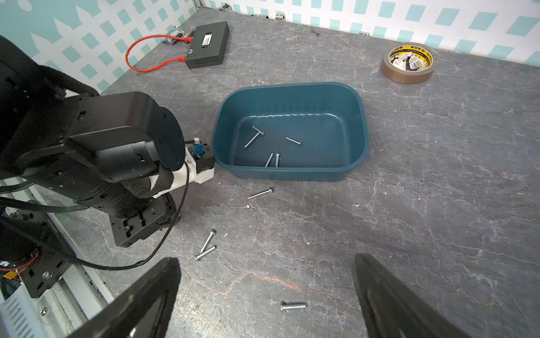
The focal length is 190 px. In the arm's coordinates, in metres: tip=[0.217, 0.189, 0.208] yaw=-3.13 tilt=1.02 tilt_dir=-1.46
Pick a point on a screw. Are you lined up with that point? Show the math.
Screw: pixel (212, 231)
Where the gripper would land if lowered straight down: (288, 282)
Gap right in the picture ≈ -0.121 m
Gap up in the picture ≈ 0.067 m
Picture right, in the arm's axes = (cos(yaw), sin(yaw)) = (cos(-3.13), sin(-3.13)) = (-1.000, -0.012)
Picture up, in the arm's axes = (-sin(yaw), cos(yaw)) = (0.012, -1.000)
Move = gap right * picture right + gap up * picture up = -0.121 * (-1.000, -0.012) + 0.067 * (0.012, -1.000) = (0.122, -0.066) m
Goal = tip + move = (0.217, 0.189) + (0.122, -0.066) = (0.339, 0.123) m
Length of the move = sqrt(0.122^2 + (-0.066)^2) = 0.139 m
Lined up (within 0.02 m)? 0.139 >= 0.02, so no
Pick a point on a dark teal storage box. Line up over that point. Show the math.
Dark teal storage box: pixel (312, 113)
Where the gripper would land if lowered straight down: (288, 282)
Gap right in the picture ≈ 0.064 m
Gap up in the picture ≈ 0.283 m
Picture right, in the arm's axes = (cos(yaw), sin(yaw)) = (cos(-3.13), sin(-3.13)) = (-1.000, -0.012)
Picture up, in the arm's axes = (-sin(yaw), cos(yaw)) = (0.012, -1.000)
Move = gap right * picture right + gap up * picture up = 0.064 * (-1.000, -0.012) + 0.283 * (0.012, -1.000) = (-0.061, -0.284) m
Goal = tip + move = (0.217, 0.189) + (-0.061, -0.284) = (0.156, -0.095) m
Length of the move = sqrt((-0.061)^2 + (-0.284)^2) = 0.290 m
Lined up before the move (within 0.02 m)? 0.290 >= 0.02, so no
